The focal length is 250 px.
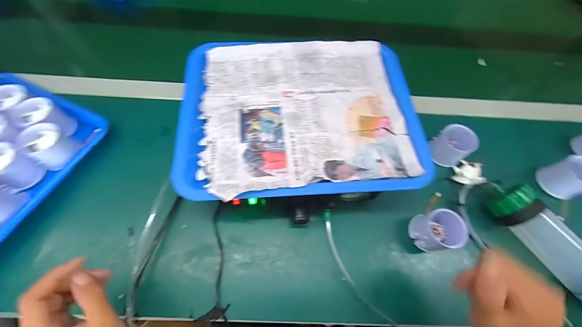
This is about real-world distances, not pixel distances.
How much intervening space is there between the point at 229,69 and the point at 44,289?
33.3 cm

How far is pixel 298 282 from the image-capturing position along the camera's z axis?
1.145 ft

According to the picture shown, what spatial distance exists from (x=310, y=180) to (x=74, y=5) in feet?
3.452

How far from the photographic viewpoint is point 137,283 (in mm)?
314

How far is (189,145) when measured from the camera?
327 millimetres

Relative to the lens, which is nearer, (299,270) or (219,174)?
(219,174)

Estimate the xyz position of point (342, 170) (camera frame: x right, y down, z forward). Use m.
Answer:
(0.067, 0.009, 0.327)

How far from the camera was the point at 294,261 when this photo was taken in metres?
0.355

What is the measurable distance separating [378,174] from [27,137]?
50.3cm

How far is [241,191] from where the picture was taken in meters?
0.288

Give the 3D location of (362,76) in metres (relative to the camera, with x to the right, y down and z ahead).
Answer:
(0.114, -0.138, 0.396)

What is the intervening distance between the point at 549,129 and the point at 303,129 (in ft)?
1.524

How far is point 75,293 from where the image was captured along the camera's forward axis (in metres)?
0.236

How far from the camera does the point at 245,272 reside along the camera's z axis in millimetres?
344

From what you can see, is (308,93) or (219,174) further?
(308,93)

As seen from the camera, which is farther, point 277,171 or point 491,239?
point 491,239

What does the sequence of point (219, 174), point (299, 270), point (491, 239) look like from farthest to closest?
1. point (491, 239)
2. point (299, 270)
3. point (219, 174)

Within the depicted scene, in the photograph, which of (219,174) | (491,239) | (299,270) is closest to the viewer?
(219,174)

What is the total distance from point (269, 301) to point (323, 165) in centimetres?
20.0

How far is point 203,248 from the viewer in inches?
13.98

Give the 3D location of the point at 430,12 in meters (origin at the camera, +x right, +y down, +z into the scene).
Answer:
(0.483, -0.523, 0.862)

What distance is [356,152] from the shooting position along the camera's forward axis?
0.338m

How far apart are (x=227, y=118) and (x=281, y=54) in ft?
0.478
